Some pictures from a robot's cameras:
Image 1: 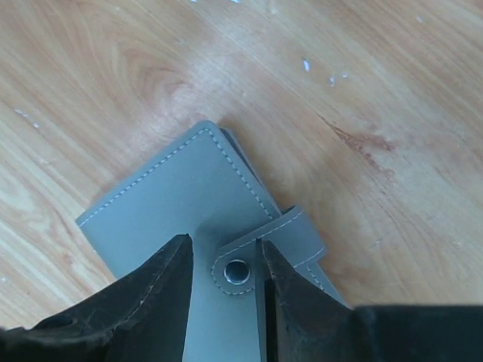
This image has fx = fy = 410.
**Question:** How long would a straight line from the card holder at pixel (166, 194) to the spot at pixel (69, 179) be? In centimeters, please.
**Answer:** approx. 5.5 centimetres

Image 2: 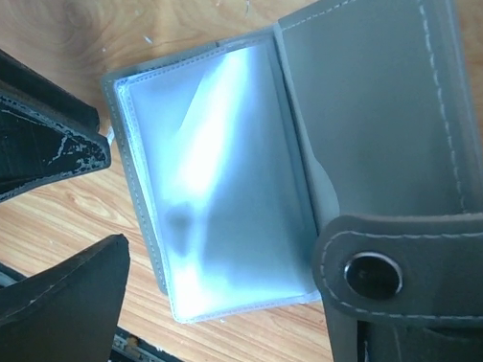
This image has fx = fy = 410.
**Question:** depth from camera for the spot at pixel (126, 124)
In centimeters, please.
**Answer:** approx. 15.5 centimetres

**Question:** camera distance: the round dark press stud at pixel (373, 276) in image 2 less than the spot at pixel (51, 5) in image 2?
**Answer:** yes

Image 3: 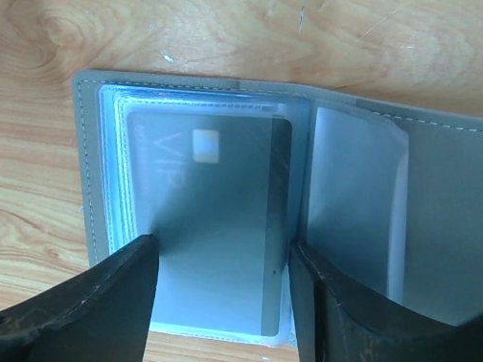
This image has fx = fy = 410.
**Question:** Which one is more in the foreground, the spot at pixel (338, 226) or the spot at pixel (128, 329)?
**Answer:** the spot at pixel (128, 329)

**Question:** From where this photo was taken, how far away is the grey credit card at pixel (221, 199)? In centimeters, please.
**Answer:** approx. 13.8 centimetres

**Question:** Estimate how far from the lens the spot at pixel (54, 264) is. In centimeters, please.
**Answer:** approx. 18.0 centimetres

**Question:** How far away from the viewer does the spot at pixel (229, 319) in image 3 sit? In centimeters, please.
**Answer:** approx. 15.4 centimetres

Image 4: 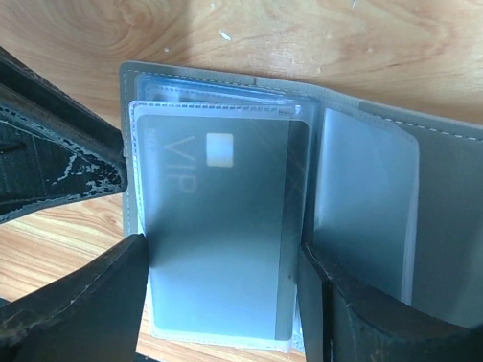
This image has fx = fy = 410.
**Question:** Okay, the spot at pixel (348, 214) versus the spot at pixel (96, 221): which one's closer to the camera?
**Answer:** the spot at pixel (348, 214)

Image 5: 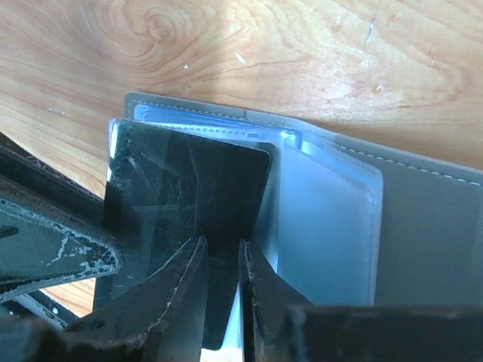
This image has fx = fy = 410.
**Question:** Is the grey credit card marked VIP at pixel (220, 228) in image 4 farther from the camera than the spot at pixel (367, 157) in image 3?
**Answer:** yes

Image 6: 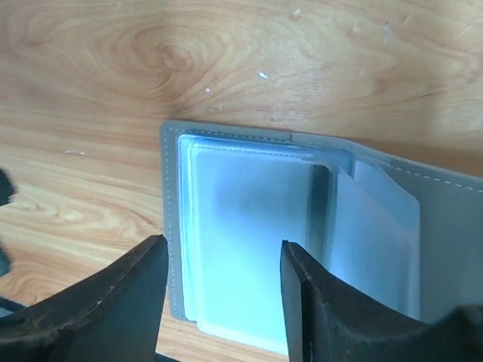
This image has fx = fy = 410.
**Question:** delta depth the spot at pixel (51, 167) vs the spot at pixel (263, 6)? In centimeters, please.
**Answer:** approx. 7.3 centimetres

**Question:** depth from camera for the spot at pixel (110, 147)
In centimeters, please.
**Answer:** approx. 20.2 centimetres

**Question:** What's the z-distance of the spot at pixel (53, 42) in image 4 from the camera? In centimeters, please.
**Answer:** approx. 17.8 centimetres

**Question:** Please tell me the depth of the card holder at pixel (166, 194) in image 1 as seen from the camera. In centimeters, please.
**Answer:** approx. 15.7 centimetres

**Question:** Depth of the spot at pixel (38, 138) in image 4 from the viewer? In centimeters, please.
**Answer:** approx. 11.9 centimetres

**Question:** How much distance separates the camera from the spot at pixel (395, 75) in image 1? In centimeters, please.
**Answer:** approx. 14.7 centimetres

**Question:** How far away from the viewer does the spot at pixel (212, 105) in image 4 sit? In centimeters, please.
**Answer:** approx. 13.1 centimetres

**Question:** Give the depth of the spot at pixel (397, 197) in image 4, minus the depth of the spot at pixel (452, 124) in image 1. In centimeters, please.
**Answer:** -3.1 centimetres

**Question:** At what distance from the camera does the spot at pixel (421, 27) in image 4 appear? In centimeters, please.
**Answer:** approx. 12.6 centimetres

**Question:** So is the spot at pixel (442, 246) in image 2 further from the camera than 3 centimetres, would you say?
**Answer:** yes

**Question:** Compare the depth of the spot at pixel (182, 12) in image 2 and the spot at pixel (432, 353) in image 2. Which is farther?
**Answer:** the spot at pixel (182, 12) in image 2

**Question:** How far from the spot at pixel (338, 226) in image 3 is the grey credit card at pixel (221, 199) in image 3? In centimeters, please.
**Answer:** approx. 3.9 centimetres

